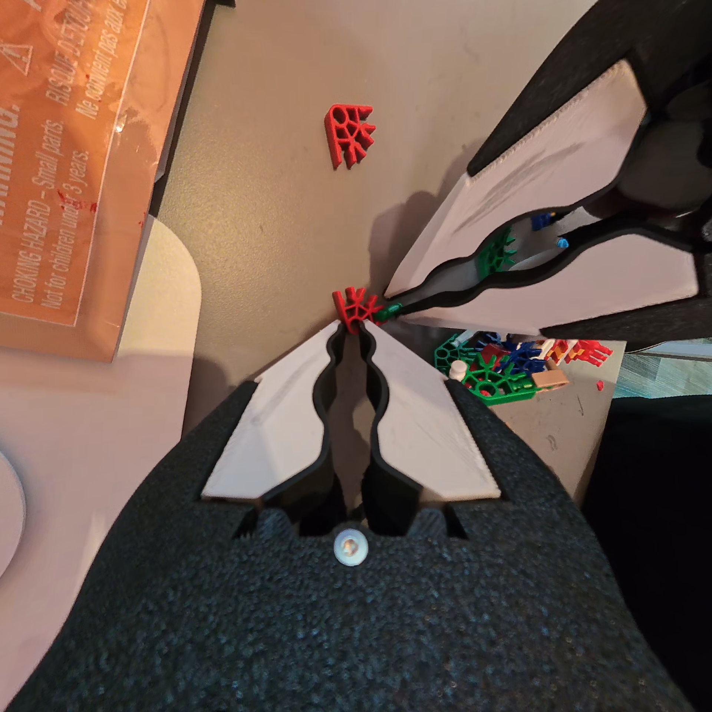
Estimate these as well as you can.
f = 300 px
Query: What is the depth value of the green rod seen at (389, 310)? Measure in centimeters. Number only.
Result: 15.2
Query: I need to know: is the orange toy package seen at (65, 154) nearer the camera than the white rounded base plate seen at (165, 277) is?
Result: Yes.
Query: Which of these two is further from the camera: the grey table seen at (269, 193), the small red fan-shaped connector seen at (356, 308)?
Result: small red fan-shaped connector
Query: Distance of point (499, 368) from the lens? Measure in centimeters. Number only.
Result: 16.4
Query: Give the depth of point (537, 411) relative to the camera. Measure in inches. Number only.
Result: 9.6
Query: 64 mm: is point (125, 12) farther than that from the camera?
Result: Yes.
